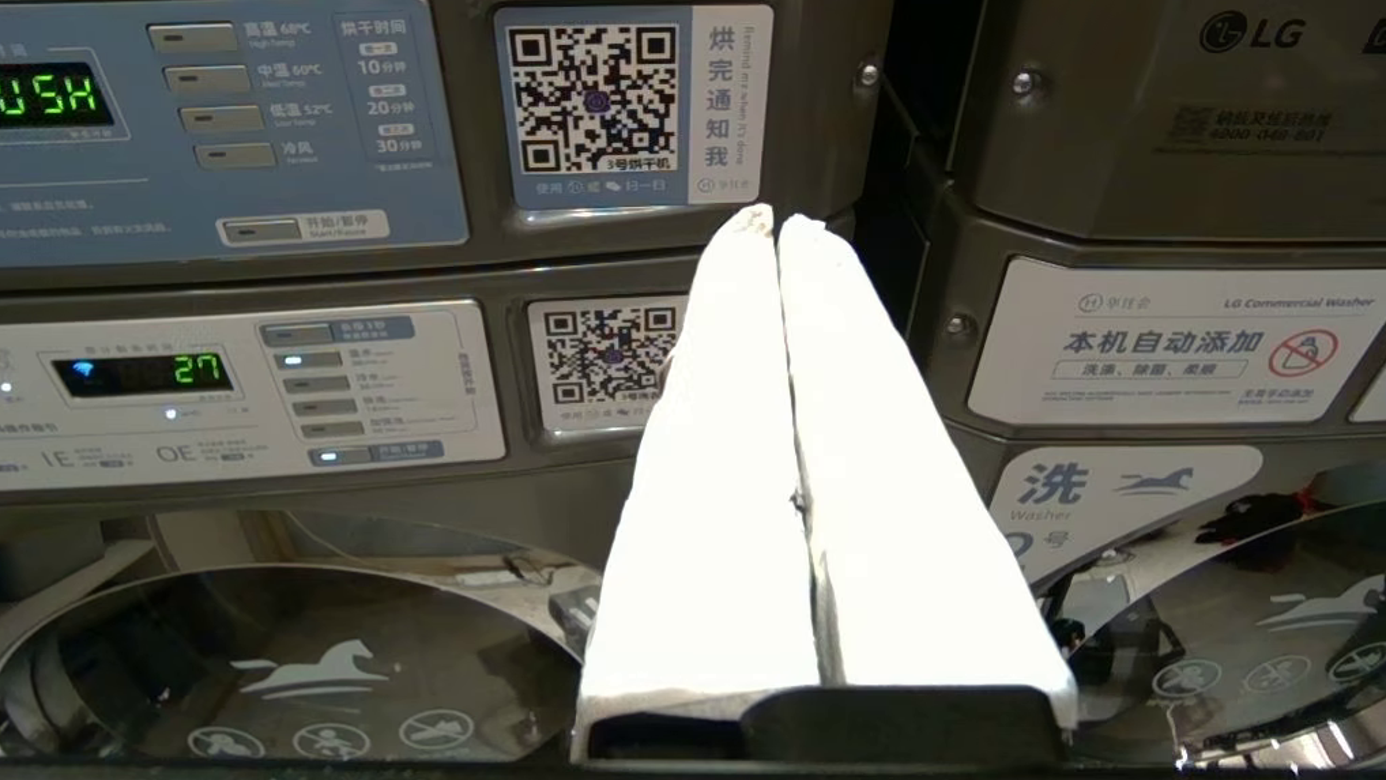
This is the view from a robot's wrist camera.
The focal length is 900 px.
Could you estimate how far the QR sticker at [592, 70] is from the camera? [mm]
Roughly 329mm from the viewpoint.

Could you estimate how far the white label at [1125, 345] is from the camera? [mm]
Roughly 441mm from the viewpoint.

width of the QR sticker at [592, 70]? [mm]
I'd estimate 63mm.

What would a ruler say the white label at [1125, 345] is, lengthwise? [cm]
19.3cm.

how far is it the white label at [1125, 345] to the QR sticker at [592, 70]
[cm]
approx 29.3cm

